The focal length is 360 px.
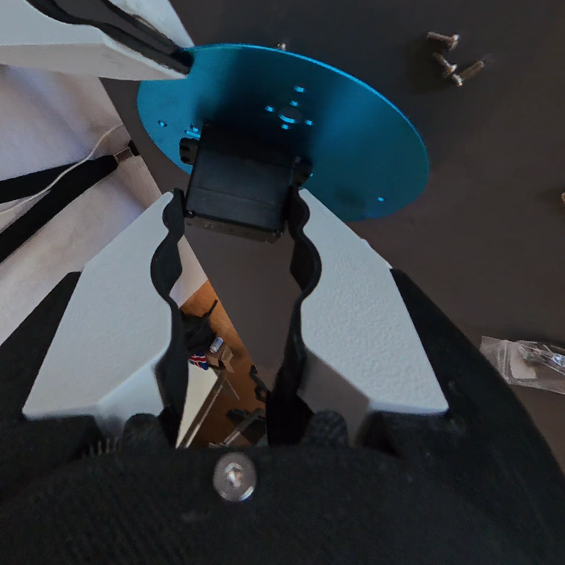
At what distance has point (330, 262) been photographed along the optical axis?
98mm

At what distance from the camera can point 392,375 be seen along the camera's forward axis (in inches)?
2.93

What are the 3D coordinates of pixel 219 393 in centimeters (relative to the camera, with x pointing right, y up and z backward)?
(-61.1, -97.5, -346.5)

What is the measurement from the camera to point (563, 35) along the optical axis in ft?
0.364

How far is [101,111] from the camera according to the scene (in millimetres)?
264

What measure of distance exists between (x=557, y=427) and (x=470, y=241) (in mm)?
141

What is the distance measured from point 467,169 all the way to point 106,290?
0.144 m

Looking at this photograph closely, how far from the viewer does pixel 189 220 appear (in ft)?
0.446

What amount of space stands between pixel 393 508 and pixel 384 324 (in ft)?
0.118

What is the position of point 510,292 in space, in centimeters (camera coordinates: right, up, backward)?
(10.7, -0.2, -19.0)

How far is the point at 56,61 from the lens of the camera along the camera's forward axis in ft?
0.292

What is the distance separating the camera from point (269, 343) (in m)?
0.323

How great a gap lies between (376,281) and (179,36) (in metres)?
0.091

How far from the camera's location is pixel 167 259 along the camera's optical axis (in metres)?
0.100

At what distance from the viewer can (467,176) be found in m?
0.154

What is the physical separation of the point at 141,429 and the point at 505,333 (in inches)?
7.96

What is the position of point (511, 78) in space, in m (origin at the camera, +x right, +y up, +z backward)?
(0.077, 0.071, -0.123)

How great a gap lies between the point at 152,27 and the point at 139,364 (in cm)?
9.2
